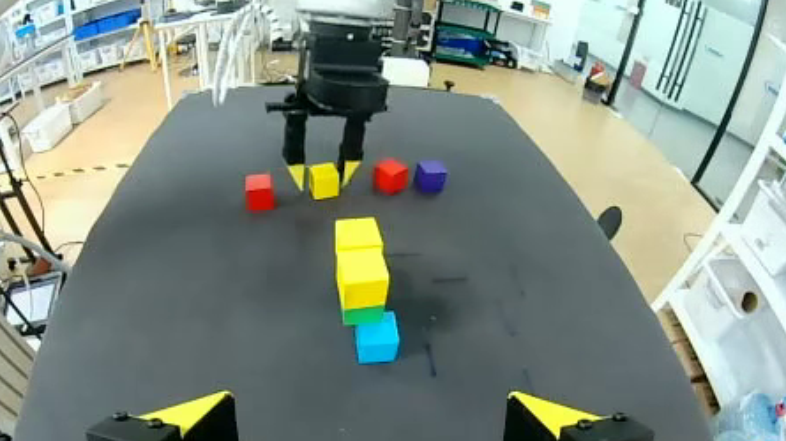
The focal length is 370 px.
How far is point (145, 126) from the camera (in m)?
2.078
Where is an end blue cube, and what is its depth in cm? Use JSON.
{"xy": [378, 341], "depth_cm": 28.0}
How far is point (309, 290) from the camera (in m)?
0.342
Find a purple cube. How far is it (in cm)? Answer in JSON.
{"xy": [430, 170], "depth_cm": 45.2}
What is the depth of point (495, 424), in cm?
26.9
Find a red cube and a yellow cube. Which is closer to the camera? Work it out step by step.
Red cube: pixel (391, 175), depth ≈ 44.0 cm
Yellow cube: pixel (362, 270), depth ≈ 24.5 cm
Compare the depths: 24.5 < 44.0
Answer: yellow cube
